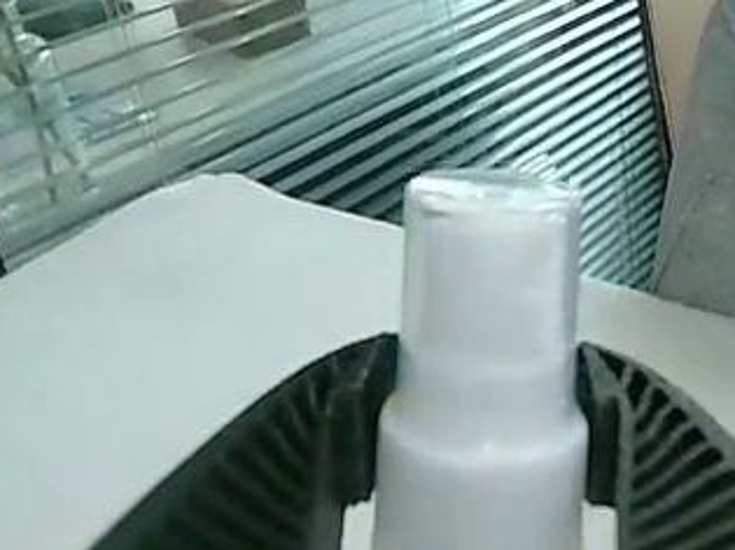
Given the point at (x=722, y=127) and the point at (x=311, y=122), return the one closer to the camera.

the point at (x=722, y=127)

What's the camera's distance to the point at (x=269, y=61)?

0.966 m

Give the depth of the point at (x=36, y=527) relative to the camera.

0.533 m

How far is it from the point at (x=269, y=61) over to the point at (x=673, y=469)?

0.897 m

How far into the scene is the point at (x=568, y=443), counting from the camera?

0.120 m

